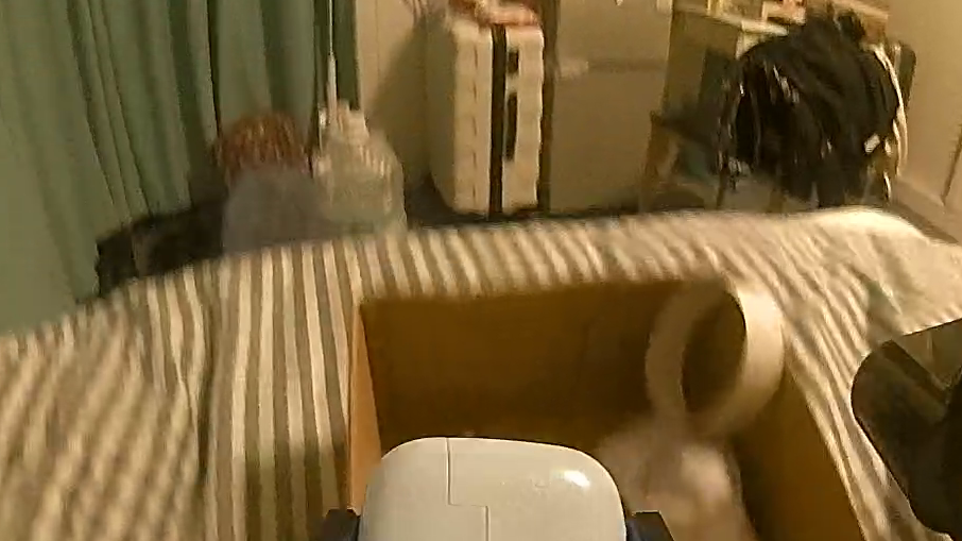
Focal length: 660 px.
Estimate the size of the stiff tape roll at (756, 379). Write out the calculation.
Actual size ≈ 8.0 cm
Edge pixels: (696, 434), (734, 284)
Apparent size = √((734 − 696)² + (434 − 284)²) = 155 px
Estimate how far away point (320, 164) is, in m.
1.48
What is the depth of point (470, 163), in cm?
183.7
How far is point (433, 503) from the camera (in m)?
0.11
